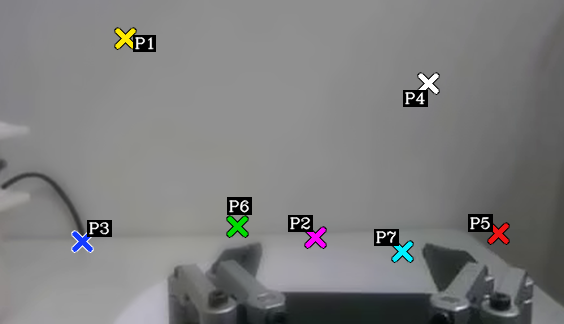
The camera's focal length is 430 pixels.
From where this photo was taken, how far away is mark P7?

The camera is 59.1 cm from mark P7.

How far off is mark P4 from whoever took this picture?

The camera is 64.3 cm from mark P4.

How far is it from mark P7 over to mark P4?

Looks like 26.0 cm.

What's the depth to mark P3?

It's 66.1 cm away.

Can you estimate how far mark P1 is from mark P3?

That's roughly 30.3 cm.

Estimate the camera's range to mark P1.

Close to 62.5 cm.

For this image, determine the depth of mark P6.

Depth: 67.7 cm.

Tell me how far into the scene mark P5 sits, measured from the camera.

I'd say 69.0 cm.

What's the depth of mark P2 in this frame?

About 65.9 cm from the camera.

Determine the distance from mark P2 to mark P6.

They're about 12.3 cm apart.

